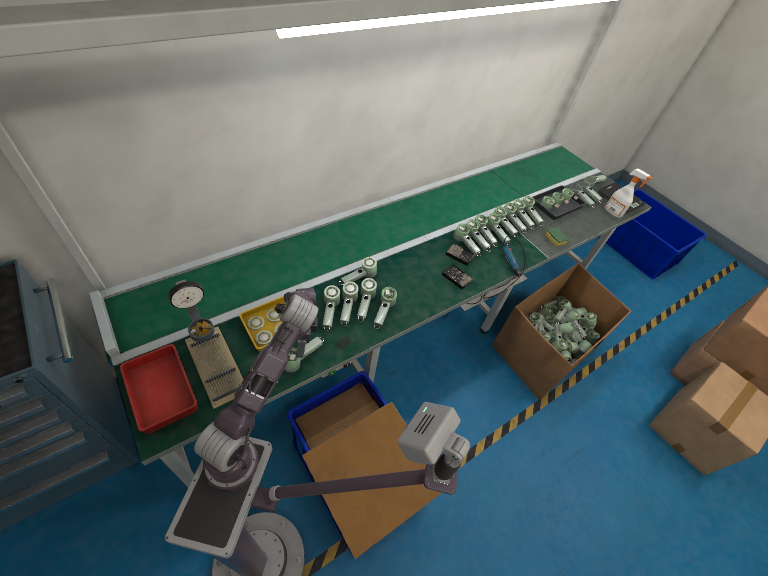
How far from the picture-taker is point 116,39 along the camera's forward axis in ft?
1.978

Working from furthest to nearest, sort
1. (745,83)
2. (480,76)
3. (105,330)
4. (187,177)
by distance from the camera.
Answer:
(745,83), (480,76), (187,177), (105,330)

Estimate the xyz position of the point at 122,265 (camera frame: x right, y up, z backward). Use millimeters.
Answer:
(-1028, 88, -1620)

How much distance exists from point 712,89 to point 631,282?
1.581 metres

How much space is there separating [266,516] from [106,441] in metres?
0.711

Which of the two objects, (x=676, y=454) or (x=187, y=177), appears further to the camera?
(x=676, y=454)

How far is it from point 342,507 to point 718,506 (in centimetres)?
192.6

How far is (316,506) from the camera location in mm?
1864

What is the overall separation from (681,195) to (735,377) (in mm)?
1983

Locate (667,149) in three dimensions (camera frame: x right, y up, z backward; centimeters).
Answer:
(239.4, 117.0, -348.1)

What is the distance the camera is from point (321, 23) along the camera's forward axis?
2.458 ft

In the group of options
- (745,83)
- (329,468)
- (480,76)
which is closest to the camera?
(329,468)

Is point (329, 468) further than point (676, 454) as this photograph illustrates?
No

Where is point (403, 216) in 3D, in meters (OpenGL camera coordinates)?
(0.097, 0.356, -2.054)

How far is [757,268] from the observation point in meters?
3.246

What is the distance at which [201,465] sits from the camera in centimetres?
101.6

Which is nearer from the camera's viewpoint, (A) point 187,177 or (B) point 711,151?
(A) point 187,177

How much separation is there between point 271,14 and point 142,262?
129.6 cm

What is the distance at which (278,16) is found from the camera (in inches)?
27.61

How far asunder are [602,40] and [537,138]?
601mm

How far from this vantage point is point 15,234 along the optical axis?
4.348 ft

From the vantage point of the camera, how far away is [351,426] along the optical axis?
1.756 meters

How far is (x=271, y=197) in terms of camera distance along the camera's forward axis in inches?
70.59
